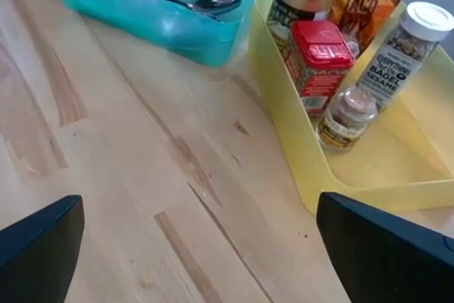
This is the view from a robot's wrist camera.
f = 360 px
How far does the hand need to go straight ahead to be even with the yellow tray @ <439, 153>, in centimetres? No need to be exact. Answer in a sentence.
Moving straight along its axis, the tool tip reaches the level of the yellow tray @ <439, 153> after 25cm.
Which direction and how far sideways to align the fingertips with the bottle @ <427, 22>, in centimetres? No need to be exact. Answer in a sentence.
To line the gripper up with the bottle @ <427, 22>, it needs to move 21cm to the right.
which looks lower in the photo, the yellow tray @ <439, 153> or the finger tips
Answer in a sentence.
In the photo, the finger tips appear lower than the yellow tray @ <439, 153>.
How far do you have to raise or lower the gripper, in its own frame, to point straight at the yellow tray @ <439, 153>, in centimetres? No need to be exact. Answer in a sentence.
In the gripper's frame, the vertical correction needed to align with the yellow tray @ <439, 153> is 8cm down.
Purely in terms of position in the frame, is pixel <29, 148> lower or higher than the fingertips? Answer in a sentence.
In the frame, pixel <29, 148> appears higher than the fingertips.
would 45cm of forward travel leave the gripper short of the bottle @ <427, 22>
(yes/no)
no
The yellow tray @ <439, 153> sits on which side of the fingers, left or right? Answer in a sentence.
To line up with the yellow tray @ <439, 153>, the gripper must shift right.
